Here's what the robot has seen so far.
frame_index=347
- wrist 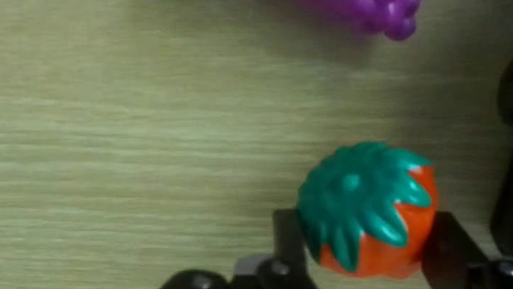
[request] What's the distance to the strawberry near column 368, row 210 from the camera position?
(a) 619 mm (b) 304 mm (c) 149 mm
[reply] c
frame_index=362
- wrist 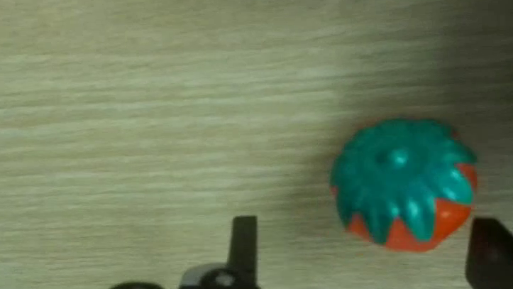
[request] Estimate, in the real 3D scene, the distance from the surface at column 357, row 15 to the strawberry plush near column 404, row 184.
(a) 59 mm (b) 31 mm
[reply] a
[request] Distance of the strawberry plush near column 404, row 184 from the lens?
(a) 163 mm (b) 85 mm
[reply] a
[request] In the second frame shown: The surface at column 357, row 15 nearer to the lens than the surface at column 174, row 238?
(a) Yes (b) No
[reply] a
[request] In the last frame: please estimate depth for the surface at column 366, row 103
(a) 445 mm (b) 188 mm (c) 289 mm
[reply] b
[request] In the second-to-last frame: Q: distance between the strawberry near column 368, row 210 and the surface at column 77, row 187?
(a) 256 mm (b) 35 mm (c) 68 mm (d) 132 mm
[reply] d
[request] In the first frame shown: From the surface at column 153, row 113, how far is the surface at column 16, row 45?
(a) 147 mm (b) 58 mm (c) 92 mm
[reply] b
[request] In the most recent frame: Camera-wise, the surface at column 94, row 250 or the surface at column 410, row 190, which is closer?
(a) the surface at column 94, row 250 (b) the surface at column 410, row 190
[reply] b
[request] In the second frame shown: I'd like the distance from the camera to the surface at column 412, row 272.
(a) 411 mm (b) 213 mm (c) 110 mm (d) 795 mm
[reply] b
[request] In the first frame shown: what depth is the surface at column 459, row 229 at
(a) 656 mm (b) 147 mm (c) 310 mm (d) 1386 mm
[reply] b
